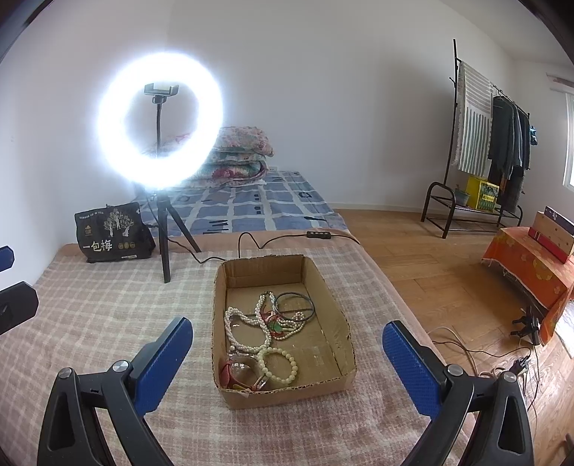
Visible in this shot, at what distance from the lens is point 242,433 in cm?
18.9

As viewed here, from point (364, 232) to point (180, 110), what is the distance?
1.533 meters

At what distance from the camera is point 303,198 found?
106.5cm

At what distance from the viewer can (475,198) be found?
4.897ft

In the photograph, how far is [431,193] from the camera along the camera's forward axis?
1772mm

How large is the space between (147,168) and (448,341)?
109.5 cm

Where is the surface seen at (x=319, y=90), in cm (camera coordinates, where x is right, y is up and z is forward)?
(23.5, 104.8, 144.2)

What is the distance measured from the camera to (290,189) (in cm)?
119.0

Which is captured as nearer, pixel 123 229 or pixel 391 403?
pixel 391 403

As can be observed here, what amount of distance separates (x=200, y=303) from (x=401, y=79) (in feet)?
6.788

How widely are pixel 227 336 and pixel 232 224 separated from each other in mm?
478

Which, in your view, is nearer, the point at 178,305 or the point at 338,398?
the point at 338,398

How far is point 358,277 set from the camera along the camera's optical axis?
1.562 ft

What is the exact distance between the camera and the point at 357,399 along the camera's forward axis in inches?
9.19

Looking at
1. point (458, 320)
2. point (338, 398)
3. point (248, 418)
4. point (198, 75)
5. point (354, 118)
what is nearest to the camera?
point (248, 418)

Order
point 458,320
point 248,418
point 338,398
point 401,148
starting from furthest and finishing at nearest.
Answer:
point 401,148 > point 458,320 > point 338,398 > point 248,418

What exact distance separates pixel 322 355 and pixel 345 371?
4.7 cm

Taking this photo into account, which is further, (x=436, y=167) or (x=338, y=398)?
(x=436, y=167)

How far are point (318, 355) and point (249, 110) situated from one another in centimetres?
159.2

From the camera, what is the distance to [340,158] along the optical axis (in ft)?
5.578

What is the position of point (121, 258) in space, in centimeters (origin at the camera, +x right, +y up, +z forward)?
(-44.1, -5.9, 49.5)

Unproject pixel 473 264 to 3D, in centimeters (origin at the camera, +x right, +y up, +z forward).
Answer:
(125.1, -18.3, 116.1)

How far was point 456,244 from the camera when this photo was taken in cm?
141.7
